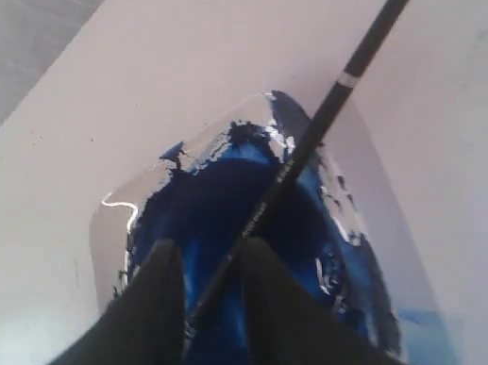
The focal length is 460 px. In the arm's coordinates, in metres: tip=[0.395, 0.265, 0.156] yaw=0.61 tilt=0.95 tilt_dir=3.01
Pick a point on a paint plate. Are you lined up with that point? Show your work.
Paint plate: at (194, 199)
Spot straight below the gripper: (427, 273)
Offset right in the image ≈ -0.155 m
Offset up in the image ≈ 0.046 m
Image right, in the arm's axes = (cos(yaw), sin(yaw)) = (cos(0.61), sin(0.61)) = (0.820, 0.573)
Image up, in the arm's axes = (-sin(yaw), cos(yaw)) = (-0.573, 0.820)
Move = offset right * image right + offset up * image up = -0.155 * (0.820, 0.573) + 0.046 * (-0.573, 0.820) = (-0.153, -0.051) m
New position = tip + move = (0.395, 0.265) + (-0.153, -0.051) = (0.242, 0.214) m
Length of the move = sqrt((-0.153)^2 + (-0.051)^2) = 0.161 m
Lined up (within 0.02 m)? 0.161 >= 0.02, so no
